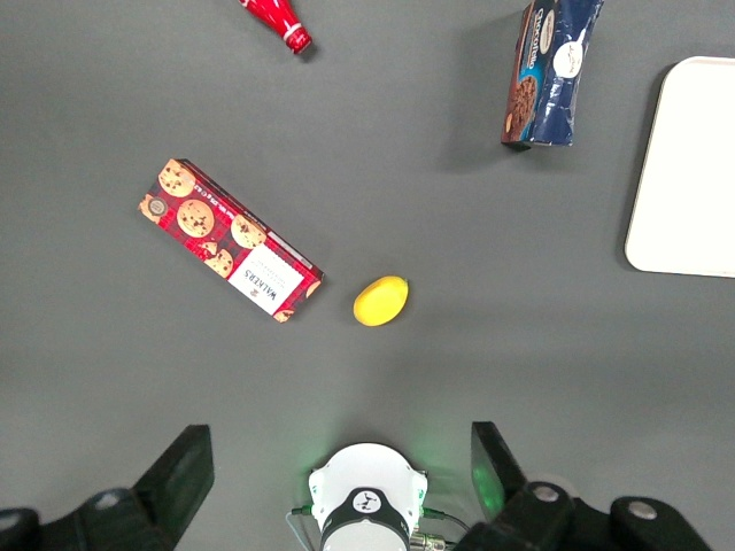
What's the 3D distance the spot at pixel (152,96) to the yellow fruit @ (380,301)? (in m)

0.382

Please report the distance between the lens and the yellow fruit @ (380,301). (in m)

0.577

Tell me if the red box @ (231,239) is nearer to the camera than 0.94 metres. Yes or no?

yes

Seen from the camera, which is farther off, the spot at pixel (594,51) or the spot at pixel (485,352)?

spot at pixel (485,352)

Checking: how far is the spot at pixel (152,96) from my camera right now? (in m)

0.548

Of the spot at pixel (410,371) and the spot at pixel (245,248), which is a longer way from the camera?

spot at pixel (410,371)

